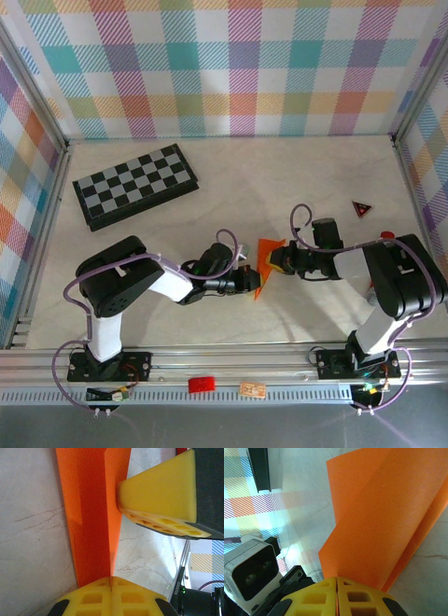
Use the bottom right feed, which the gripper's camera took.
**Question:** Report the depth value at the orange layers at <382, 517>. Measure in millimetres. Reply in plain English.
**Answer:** Close to 67 mm.

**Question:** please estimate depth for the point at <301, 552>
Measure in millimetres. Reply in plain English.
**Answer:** The camera is 286 mm from the point at <301, 552>.

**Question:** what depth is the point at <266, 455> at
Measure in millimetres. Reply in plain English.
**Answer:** Estimated at 362 mm.

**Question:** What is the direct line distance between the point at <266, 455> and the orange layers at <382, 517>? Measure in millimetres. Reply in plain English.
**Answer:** Roughly 409 mm.

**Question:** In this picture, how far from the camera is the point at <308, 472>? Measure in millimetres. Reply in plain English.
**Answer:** Its depth is about 149 mm.

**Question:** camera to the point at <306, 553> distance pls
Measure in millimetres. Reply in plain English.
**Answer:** Estimated at 250 mm.

